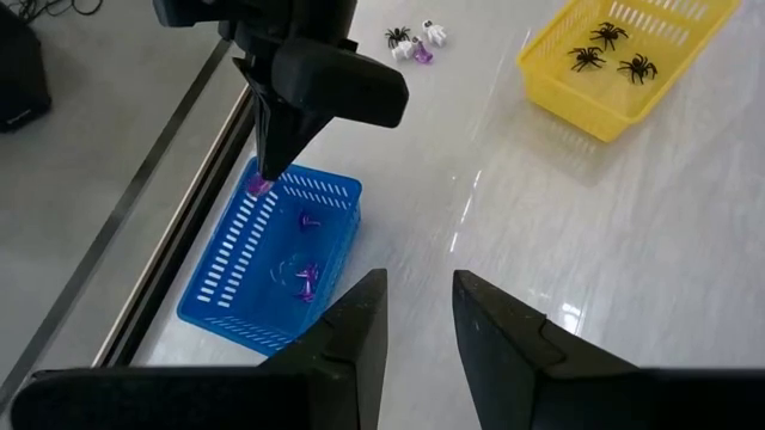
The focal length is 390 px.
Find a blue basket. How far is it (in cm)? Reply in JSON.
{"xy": [243, 303], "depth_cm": 35.9}
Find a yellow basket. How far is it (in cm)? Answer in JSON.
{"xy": [558, 90], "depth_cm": 32.2}
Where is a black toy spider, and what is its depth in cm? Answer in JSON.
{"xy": [610, 31], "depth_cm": 38.2}
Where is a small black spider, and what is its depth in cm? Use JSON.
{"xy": [588, 54], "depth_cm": 38.0}
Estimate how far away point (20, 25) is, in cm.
197.7
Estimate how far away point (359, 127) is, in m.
0.408
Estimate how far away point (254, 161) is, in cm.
34.8
